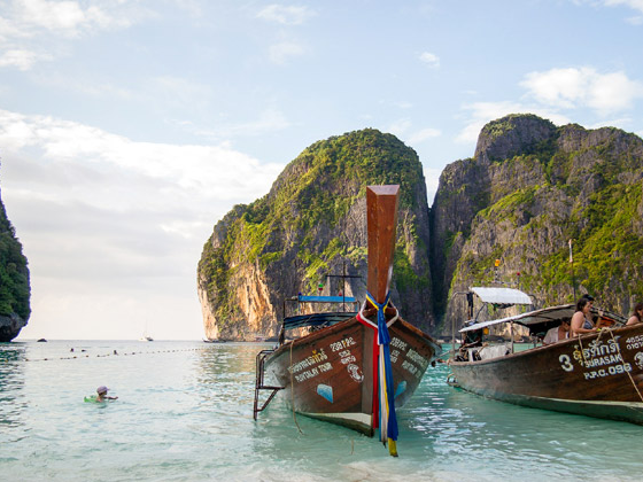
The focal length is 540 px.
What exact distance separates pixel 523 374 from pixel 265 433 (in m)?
5.70

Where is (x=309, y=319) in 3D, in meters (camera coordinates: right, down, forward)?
(-0.27, 1.88, 12.94)

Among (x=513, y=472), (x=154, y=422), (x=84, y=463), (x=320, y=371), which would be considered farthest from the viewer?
(x=154, y=422)

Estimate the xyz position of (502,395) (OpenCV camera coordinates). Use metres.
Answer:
(4.50, 3.84, 13.16)

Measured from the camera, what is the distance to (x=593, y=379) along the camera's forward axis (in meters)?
9.77

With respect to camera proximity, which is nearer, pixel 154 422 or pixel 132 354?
pixel 154 422

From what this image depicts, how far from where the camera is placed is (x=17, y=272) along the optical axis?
232 ft

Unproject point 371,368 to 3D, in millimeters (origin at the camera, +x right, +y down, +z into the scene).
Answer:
(793, 2015, 8466)

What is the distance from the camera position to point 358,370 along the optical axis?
8.74m

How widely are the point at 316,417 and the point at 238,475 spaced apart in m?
3.28

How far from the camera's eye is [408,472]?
694 centimetres

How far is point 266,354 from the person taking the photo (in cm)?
1274

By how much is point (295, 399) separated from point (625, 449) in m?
5.98

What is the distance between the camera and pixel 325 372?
955cm

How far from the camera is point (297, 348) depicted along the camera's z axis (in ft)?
33.4

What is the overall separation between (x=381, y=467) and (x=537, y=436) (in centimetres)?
348

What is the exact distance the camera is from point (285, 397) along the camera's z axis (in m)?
12.3

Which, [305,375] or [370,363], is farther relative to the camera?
[305,375]

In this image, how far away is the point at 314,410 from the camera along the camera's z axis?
405 inches

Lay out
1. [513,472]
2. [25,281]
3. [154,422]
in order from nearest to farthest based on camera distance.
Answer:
[513,472] → [154,422] → [25,281]

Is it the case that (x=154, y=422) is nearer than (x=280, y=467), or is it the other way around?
(x=280, y=467)

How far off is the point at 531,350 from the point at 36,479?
8.92 m

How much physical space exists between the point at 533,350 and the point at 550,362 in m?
0.41
